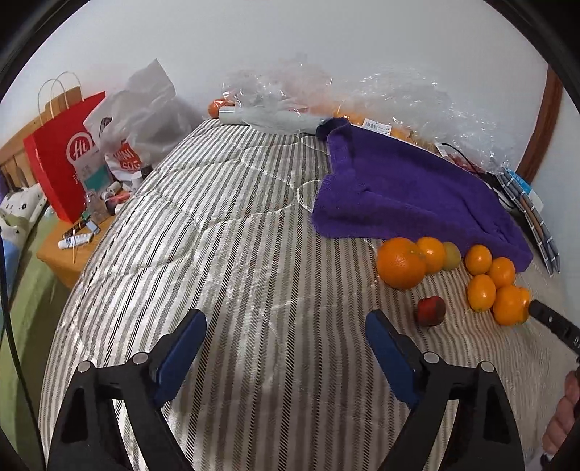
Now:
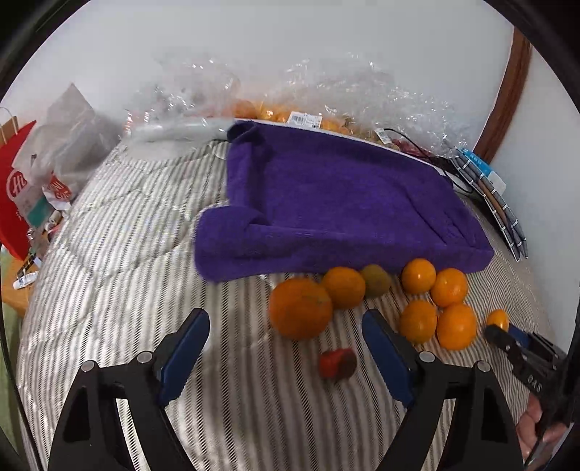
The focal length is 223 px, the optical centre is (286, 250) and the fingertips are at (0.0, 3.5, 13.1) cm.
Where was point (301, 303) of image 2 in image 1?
[407, 256]
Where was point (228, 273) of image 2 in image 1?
[339, 231]
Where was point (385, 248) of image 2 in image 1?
[455, 232]
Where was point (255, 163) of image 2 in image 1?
[350, 153]
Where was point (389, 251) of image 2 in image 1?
[457, 236]
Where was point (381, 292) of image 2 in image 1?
[453, 267]
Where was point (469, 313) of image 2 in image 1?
[518, 291]
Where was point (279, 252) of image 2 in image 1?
[383, 219]
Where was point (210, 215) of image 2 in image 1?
[331, 179]
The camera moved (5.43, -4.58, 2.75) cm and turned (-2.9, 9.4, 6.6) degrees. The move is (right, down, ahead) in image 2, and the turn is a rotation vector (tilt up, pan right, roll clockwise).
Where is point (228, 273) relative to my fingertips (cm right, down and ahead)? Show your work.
Match in image 1: (339, 231)
Lens distortion: small
Without the rotation = (339, 231) rotated by (2.9, -9.4, -6.6) degrees = (299, 216)
Disparity in x = 299 − 228 = 71 px
Pixels from centre = 299 − 286 = 13 px
Depth = (focal length × move right − pixels from centre × move ahead) / disparity = (223 × 5.43 − 13 × 2.75) / 71 = (1210.89 − 35.75) / 71 = 1175.14 / 71 = 16.6 cm
Right of the camera = (x − centre x) × depth / focal length = (228 − 286) × 16.6 / 223 = -4.3 cm
Down from the camera = (y − centre y) × depth / focal length = (273 − 250) × 16.6 / 223 = 1.7 cm
From the fingertips = (right, down, depth) − fingertips = (-4.3, 1.7, 16.6) − (0.0, 3.5, 13.1) = (-4.3, -1.8, 3.5) cm
Between the fingers? no
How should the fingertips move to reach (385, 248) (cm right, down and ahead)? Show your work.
Match in image 1: (455, 232)
Lens distortion: too large to triangulate
Estimated depth ≈ 16.7 cm
Right of the camera ≈ 8.0 cm
Down from the camera ≈ -0.2 cm
From the fingertips = (right, down, depth) − fingertips = (8.0, -0.2, 16.7) − (0.0, 3.5, 13.1) = (8.0, -3.7, 3.6) cm
Between the fingers? no
